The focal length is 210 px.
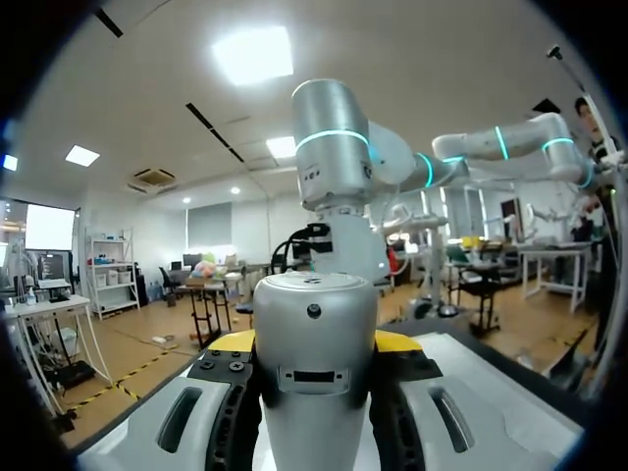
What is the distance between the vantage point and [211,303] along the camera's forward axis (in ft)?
11.933

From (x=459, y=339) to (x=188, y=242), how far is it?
5700 millimetres

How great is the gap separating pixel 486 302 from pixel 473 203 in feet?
9.466

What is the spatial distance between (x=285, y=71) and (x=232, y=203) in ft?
13.125

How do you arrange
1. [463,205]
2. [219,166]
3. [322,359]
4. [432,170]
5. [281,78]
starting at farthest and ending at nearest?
[463,205]
[219,166]
[281,78]
[432,170]
[322,359]

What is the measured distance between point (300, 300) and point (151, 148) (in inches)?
134.73

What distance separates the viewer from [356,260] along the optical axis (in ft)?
0.727

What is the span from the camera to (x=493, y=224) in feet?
12.251

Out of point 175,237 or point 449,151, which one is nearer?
point 449,151

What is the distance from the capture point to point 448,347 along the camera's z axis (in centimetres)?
34.8

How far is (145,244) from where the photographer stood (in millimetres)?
3754

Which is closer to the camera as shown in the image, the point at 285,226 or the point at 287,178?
the point at 287,178

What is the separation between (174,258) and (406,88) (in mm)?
6113

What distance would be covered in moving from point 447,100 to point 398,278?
3.947 m

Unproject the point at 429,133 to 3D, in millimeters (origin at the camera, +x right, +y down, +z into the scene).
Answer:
(1713, -1690, 2574)

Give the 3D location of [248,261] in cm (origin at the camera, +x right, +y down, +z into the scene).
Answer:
(-169.7, 45.5, 483.9)

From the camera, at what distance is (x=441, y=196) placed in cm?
474.4

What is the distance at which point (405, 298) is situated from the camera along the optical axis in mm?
3338

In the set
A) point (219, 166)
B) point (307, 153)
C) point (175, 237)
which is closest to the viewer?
point (307, 153)

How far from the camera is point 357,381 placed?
70 millimetres

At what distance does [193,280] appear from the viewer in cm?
174.8

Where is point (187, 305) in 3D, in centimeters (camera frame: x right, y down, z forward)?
(-277.3, 133.4, 363.8)

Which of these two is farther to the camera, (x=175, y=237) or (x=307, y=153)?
(x=175, y=237)
